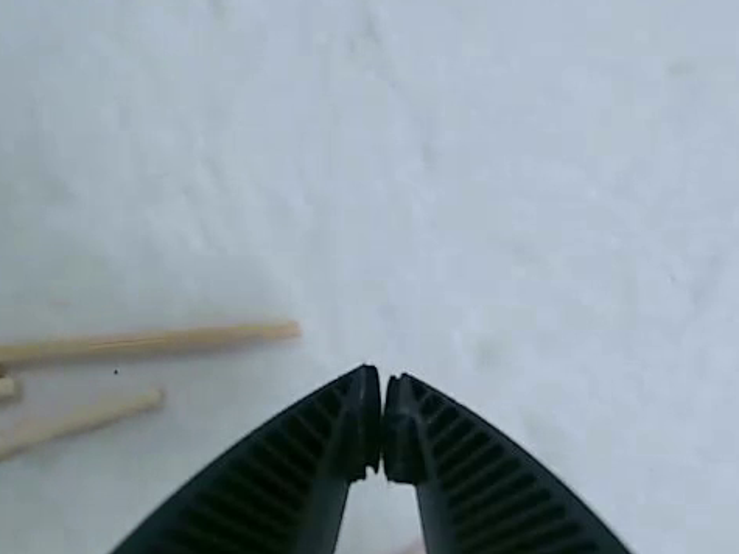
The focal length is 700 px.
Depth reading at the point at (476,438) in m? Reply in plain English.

About 0.112 m.

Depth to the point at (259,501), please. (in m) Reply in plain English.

I'd say 0.099 m.

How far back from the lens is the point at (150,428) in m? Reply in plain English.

It's about 0.196 m away.

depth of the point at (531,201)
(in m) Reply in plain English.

Approximately 0.184 m.

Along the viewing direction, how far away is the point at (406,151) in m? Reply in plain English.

Maybe 0.187 m.

